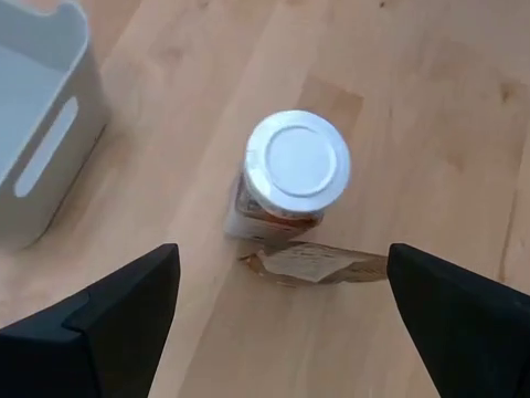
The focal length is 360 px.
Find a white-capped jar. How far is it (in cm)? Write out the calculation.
Pixel: (294, 176)
Opposite edges: (243, 165), (339, 196)
Size in pixels = √((339 − 243)² + (196 − 165)²) = 101 px
Actual size ≈ 4.1 cm
Distance = focal length × actual size ÷ size in pixels = 360 × 4.1 ÷ 101 = 14.6 cm
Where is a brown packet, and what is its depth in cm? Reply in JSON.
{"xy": [294, 263], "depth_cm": 17.5}
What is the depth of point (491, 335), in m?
0.067
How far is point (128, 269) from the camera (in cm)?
8.7
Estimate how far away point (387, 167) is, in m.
0.271
